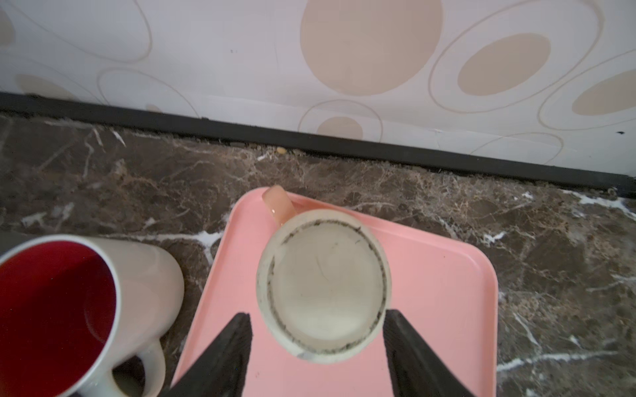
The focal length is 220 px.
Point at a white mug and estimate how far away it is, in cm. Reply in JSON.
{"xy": [323, 273], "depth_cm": 12.7}
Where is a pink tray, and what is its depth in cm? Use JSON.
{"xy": [442, 273], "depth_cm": 22.6}
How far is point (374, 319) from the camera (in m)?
0.123
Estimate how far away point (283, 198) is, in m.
0.176
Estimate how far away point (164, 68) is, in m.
0.214
